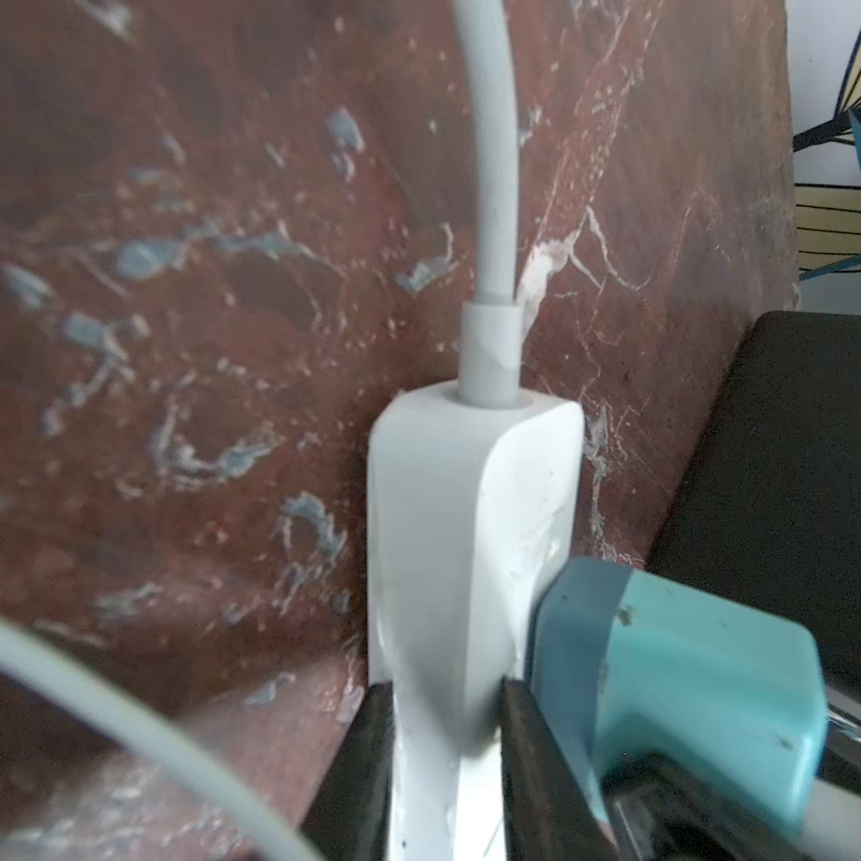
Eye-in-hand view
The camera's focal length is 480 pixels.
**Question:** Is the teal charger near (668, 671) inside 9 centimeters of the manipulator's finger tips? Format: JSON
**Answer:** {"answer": true}

